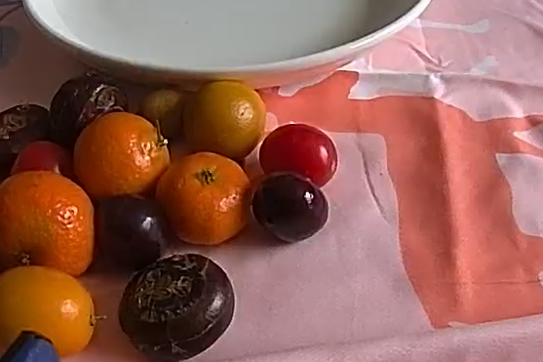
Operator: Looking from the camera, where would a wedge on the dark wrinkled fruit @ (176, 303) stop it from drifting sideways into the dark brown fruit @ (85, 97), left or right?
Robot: Left.
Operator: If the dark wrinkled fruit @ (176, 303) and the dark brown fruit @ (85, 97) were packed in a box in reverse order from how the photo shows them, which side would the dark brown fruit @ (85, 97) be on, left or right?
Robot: Right.
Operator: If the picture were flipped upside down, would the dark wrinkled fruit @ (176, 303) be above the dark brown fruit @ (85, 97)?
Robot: Yes.
